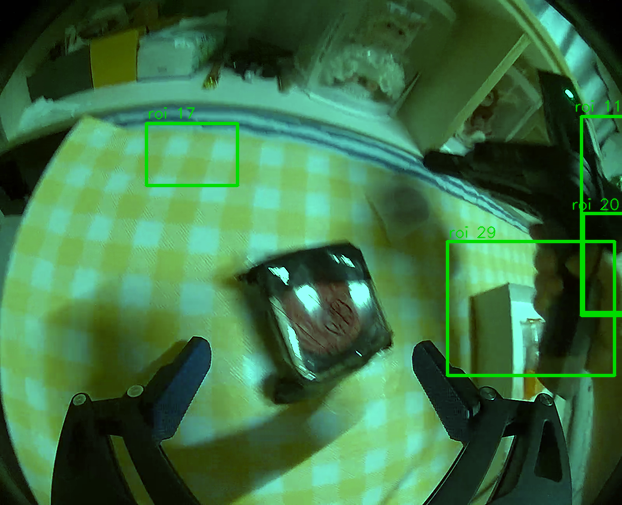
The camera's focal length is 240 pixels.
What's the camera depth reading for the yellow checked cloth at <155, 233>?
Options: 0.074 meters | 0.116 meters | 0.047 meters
0.116 meters

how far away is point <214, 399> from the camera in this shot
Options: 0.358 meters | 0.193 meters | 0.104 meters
0.104 meters

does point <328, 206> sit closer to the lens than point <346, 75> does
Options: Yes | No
Yes

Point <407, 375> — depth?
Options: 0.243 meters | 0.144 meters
0.144 meters

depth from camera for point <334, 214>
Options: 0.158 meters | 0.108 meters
0.158 meters

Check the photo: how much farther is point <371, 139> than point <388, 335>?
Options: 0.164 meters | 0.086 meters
0.086 meters

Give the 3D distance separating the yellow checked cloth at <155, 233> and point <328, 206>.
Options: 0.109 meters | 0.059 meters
0.109 meters

